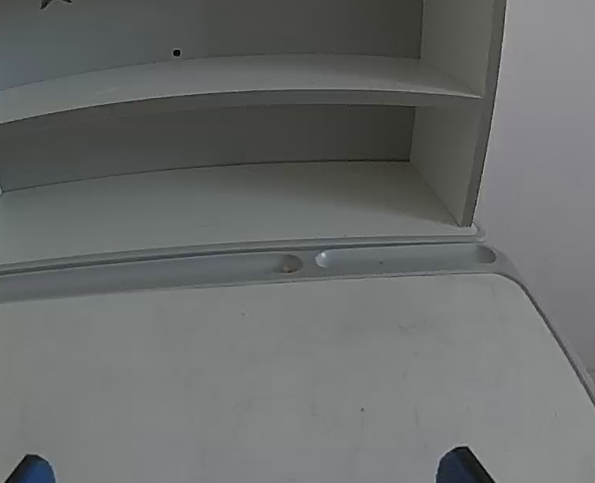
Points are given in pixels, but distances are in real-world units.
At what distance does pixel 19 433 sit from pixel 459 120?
0.416 metres

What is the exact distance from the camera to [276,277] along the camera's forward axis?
1.162ft

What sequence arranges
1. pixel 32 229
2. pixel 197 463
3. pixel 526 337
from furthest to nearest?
pixel 32 229, pixel 526 337, pixel 197 463

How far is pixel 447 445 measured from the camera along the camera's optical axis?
0.235 m

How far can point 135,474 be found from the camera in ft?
0.702

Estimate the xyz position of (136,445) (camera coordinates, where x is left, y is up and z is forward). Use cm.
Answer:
(8.5, -10.6, 22.9)

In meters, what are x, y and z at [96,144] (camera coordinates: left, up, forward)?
(0.212, 0.111, 0.486)

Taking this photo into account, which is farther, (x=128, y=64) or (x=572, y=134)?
(x=572, y=134)

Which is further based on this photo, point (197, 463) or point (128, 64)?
point (128, 64)

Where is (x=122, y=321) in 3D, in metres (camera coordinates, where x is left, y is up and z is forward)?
(0.118, -0.052, 0.311)

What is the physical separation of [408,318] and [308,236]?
0.390ft

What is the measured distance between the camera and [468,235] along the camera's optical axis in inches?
16.28

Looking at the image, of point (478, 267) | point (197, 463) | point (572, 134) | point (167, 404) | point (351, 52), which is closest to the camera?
point (197, 463)

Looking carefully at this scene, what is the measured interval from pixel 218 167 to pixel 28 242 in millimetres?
216

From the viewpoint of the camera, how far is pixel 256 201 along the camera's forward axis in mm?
452

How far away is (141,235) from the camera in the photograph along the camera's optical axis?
0.403m

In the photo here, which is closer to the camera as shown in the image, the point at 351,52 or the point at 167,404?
the point at 167,404

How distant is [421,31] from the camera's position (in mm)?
465

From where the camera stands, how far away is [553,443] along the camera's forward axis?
0.765 feet

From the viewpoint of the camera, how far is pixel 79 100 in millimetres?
345

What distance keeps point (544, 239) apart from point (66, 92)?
65.8 centimetres

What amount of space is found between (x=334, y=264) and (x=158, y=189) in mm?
212

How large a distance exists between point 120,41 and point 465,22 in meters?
0.320
